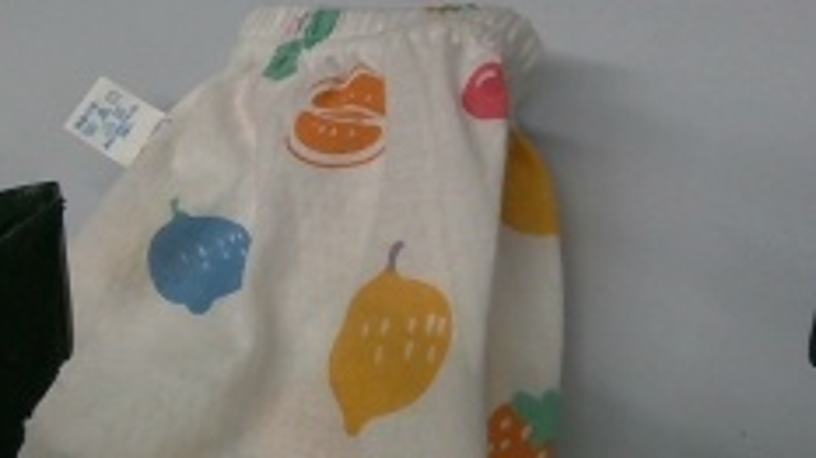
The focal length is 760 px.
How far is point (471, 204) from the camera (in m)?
0.154
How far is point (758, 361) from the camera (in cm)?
14.7
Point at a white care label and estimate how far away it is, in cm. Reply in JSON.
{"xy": [113, 124], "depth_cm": 25.5}
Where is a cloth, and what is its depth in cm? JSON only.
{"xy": [295, 417], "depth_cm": 17.2}
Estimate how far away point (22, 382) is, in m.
0.073
